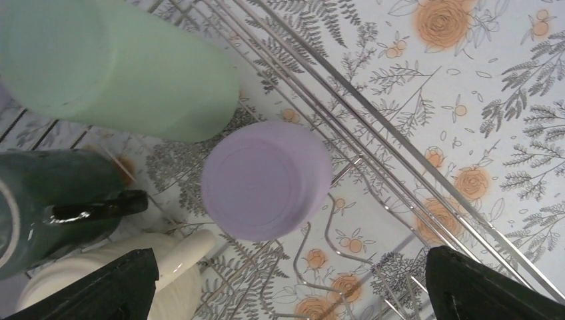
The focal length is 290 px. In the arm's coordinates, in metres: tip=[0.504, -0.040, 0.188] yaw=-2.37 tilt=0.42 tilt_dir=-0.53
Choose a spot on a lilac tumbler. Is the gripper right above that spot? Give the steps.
Lilac tumbler: pixel (267, 167)
Going straight down, the gripper lands at: (300, 227)
Offset right in the picture ≈ -0.014 m
Offset up in the picture ≈ 0.030 m
Picture right, in the arm's axes = (cos(yaw), sin(yaw)) = (cos(-2.37), sin(-2.37)) = (-0.717, -0.697)
Picture up, in the arm's axes = (-sin(yaw), cos(yaw)) = (0.697, -0.717)
Move = offset right × picture right + offset up × picture up = -0.014 × (-0.717, -0.697) + 0.030 × (0.697, -0.717) = (0.031, -0.012) m
Goal = tip + move = (0.504, -0.040) + (0.031, -0.012) = (0.535, -0.052) m
Distance to move = √(0.031² + (-0.012)²) = 0.033 m
Lined up (within 0.02 m)? 0.033 ≥ 0.02, so no
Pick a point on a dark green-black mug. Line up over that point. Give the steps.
Dark green-black mug: pixel (67, 200)
Going straight down, the gripper lands at: (300, 227)
Offset right in the picture ≈ -0.164 m
Offset up in the picture ≈ 0.005 m
Picture right, in the arm's axes = (cos(yaw), sin(yaw)) = (cos(-2.37), sin(-2.37)) = (-0.717, -0.697)
Picture up, in the arm's axes = (-sin(yaw), cos(yaw)) = (0.697, -0.717)
Move = offset right × picture right + offset up × picture up = -0.164 × (-0.717, -0.697) + 0.005 × (0.697, -0.717) = (0.121, 0.111) m
Goal = tip + move = (0.504, -0.040) + (0.121, 0.111) = (0.625, 0.071) m
Distance to move = √(0.121² + 0.111²) = 0.164 m
Lined up before the move (within 0.02 m)? 0.164 ≥ 0.02, so no
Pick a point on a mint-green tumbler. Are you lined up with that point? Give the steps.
Mint-green tumbler: pixel (104, 68)
Going straight down, the gripper lands at: (300, 227)
Offset right in the picture ≈ -0.078 m
Offset up in the picture ≈ 0.073 m
Picture right, in the arm's axes = (cos(yaw), sin(yaw)) = (cos(-2.37), sin(-2.37)) = (-0.717, -0.697)
Picture up, in the arm's axes = (-sin(yaw), cos(yaw)) = (0.697, -0.717)
Move = offset right × picture right + offset up × picture up = -0.078 × (-0.717, -0.697) + 0.073 × (0.697, -0.717) = (0.107, 0.002) m
Goal = tip + move = (0.504, -0.040) + (0.107, 0.002) = (0.611, -0.038) m
Distance to move = √(0.107² + 0.002²) = 0.107 m
Lined up (within 0.02 m)? 0.107 ≥ 0.02, so no
